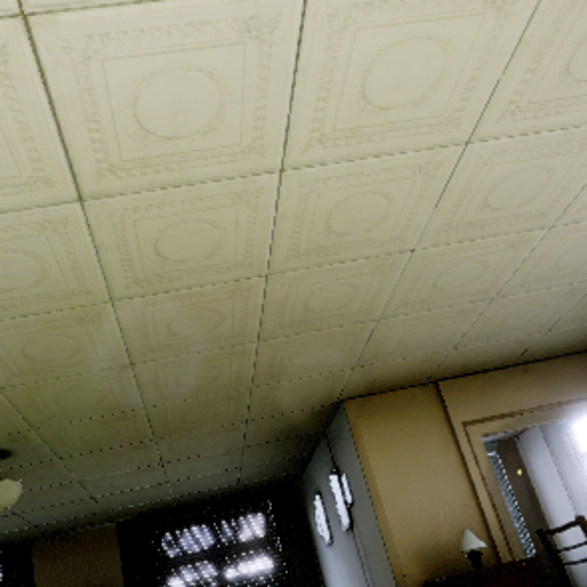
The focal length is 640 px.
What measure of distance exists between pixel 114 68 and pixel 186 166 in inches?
25.6

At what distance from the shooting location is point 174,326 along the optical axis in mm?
4448

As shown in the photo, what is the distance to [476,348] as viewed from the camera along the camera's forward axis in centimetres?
647

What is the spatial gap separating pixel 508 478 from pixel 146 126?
979 cm

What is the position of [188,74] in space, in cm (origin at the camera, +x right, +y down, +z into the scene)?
(-43, -85, 265)

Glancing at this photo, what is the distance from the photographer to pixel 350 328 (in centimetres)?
526

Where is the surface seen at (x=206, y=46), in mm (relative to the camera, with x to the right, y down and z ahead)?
(-343, -923, 2567)

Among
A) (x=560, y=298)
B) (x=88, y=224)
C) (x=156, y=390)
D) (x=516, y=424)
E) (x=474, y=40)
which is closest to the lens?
(x=474, y=40)

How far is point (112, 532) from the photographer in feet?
31.0

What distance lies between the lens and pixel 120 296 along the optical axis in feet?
12.9

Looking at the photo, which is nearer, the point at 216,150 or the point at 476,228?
the point at 216,150

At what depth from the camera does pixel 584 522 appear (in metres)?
3.28

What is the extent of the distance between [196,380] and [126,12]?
3.51 metres

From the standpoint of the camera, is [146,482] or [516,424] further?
[146,482]

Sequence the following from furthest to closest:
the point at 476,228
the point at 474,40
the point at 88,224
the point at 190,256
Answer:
the point at 476,228
the point at 190,256
the point at 88,224
the point at 474,40

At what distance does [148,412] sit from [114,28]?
4026 mm

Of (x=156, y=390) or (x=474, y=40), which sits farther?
(x=156, y=390)

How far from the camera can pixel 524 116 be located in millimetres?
3476

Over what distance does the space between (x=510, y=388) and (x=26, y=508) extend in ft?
19.8

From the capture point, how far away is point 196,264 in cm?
385

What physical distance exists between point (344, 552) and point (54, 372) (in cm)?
491

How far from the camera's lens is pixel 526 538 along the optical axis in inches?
404

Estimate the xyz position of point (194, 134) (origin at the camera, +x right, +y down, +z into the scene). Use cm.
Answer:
(-45, -69, 294)
